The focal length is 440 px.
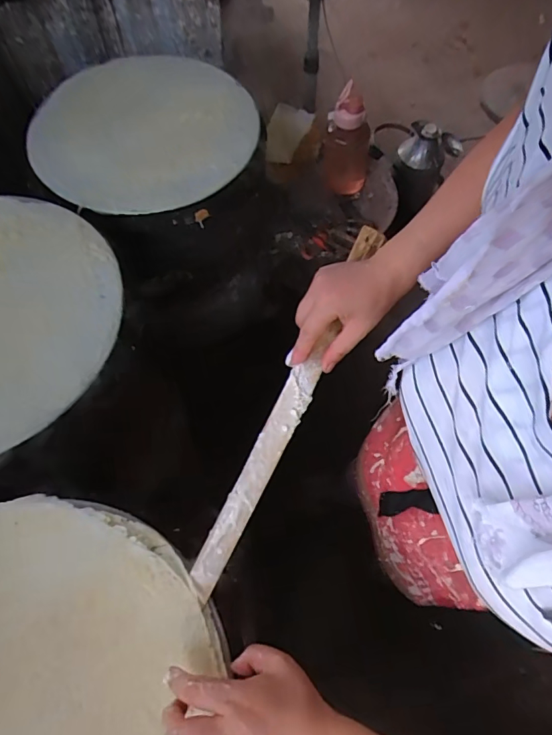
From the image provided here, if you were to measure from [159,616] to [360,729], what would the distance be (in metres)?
0.191

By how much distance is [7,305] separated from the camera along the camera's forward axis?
53.5 cm

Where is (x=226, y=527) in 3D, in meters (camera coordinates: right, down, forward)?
(-0.047, 0.153, 0.423)

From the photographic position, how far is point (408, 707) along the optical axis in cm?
88.6

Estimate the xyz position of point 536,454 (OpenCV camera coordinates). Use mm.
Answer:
(139, 46, 236)

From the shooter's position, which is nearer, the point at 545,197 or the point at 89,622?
the point at 545,197

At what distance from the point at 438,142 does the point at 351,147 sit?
454 mm

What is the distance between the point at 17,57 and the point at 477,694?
1.518 metres

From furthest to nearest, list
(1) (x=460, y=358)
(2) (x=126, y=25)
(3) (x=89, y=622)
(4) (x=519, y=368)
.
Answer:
(2) (x=126, y=25) → (3) (x=89, y=622) → (1) (x=460, y=358) → (4) (x=519, y=368)

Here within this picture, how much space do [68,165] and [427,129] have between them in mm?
1087

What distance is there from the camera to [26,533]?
429 millimetres

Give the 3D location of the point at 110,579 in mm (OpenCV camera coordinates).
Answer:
(-157, 202, 420)

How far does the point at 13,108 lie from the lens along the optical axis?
0.828 meters

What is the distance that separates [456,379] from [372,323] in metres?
0.153

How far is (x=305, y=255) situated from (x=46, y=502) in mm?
775

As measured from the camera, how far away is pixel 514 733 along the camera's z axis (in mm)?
832

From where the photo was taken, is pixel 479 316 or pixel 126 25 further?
pixel 126 25

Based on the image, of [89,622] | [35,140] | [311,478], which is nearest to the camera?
[89,622]

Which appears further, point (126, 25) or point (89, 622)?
point (126, 25)

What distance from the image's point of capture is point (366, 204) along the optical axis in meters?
1.157

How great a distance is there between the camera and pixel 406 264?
16.70 inches

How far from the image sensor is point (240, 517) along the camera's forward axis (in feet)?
1.396

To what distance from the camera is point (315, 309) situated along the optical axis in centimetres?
42.4
